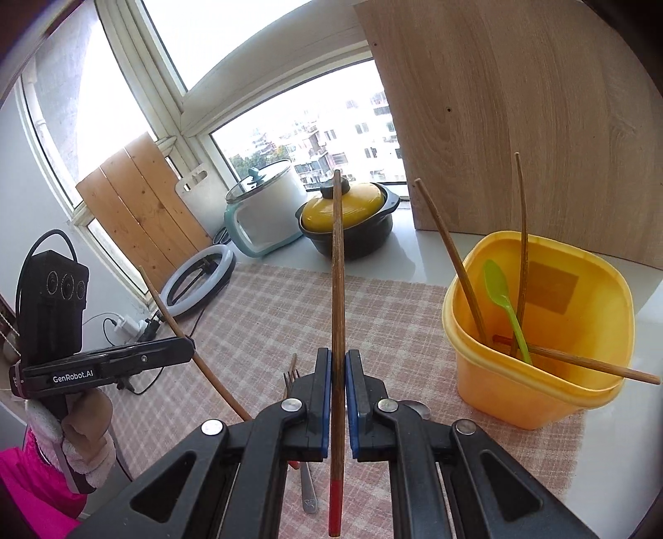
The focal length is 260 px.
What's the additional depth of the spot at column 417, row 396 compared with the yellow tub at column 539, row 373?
15.1 centimeters
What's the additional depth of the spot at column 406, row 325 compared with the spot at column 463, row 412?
9.8 centimeters
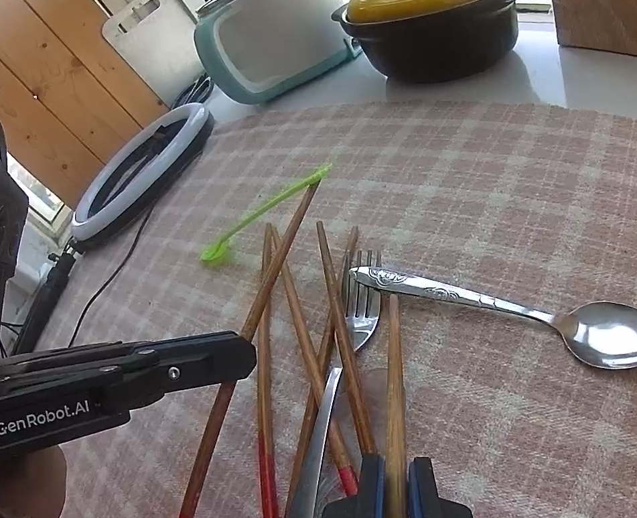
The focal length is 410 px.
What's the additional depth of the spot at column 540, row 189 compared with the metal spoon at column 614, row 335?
7.9 centimeters
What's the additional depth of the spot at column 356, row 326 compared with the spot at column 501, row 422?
6.3 centimeters
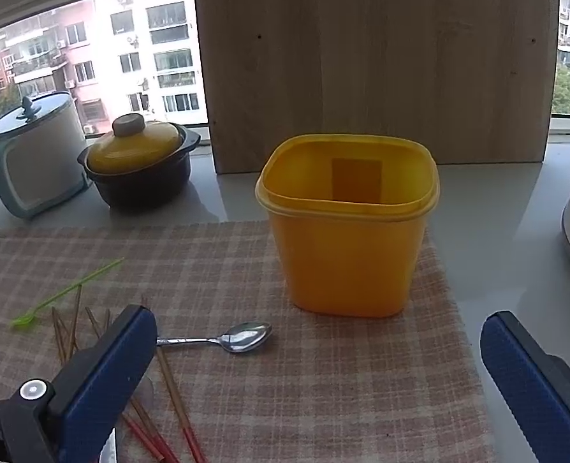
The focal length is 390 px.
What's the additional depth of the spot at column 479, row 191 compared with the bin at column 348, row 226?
22.8 centimeters
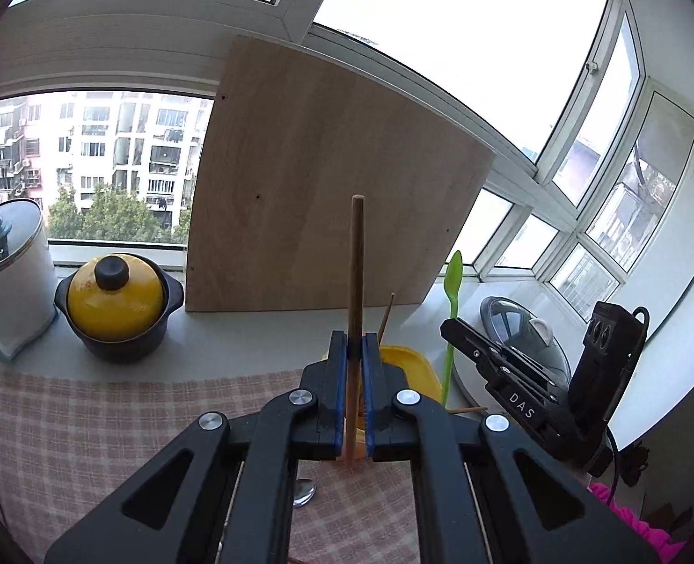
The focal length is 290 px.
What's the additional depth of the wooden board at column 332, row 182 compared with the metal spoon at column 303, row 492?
13.4 centimeters
